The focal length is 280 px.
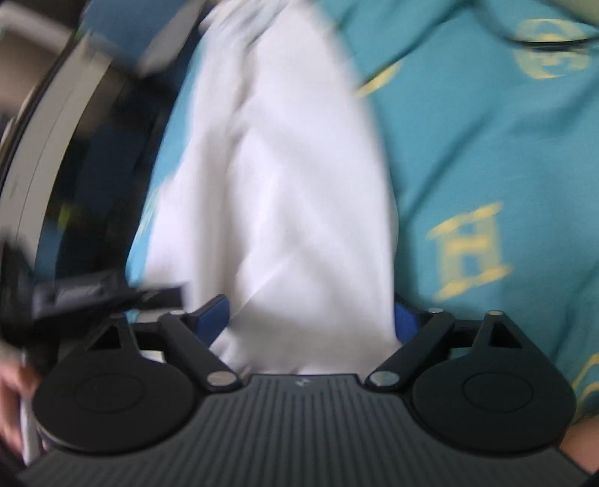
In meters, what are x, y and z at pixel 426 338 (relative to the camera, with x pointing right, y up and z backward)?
(0.037, -0.032, -0.074)

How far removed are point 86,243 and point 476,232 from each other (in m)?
1.758

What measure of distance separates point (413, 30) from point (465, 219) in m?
0.181

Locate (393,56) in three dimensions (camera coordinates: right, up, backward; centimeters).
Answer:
(7.6, 15.0, -19.3)

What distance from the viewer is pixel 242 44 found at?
320mm

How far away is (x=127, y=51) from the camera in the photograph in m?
1.061

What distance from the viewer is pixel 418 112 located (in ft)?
0.579

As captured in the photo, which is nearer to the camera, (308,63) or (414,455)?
(414,455)

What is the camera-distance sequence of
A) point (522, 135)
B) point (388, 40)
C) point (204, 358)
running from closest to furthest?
point (204, 358)
point (522, 135)
point (388, 40)

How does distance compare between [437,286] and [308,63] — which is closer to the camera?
[437,286]

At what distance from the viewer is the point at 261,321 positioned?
0.520 feet

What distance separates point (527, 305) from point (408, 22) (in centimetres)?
25.8

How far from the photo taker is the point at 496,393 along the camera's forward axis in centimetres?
4.4

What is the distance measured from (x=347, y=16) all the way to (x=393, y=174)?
8.63 inches

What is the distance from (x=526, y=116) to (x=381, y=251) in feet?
0.495

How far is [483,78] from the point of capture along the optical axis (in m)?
0.160

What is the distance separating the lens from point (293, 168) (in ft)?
0.630

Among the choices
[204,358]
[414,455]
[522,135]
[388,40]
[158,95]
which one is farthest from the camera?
[158,95]

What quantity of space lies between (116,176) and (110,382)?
127.0cm

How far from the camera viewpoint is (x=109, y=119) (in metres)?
1.093

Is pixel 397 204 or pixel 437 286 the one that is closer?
pixel 437 286

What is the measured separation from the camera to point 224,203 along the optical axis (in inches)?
9.52

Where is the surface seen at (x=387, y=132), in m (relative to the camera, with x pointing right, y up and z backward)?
(0.060, 0.073, -0.185)
